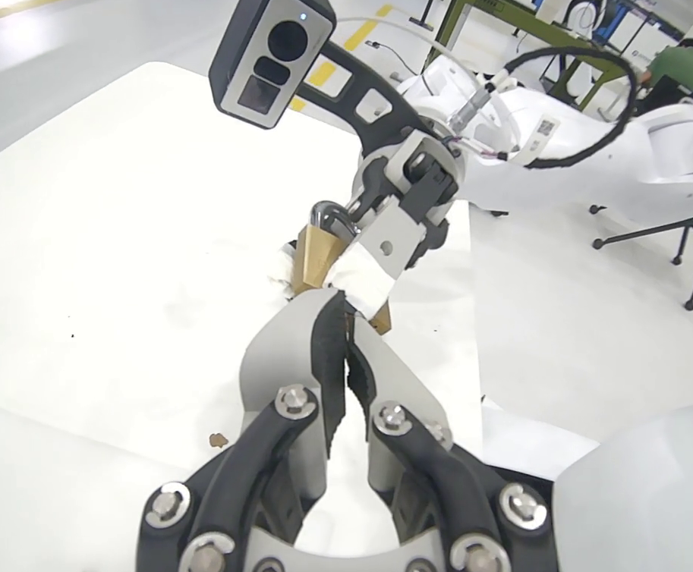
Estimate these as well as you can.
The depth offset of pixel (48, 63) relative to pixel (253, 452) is 159 cm.
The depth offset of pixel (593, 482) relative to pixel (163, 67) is -30 cm.
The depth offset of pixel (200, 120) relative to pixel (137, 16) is -169 cm.
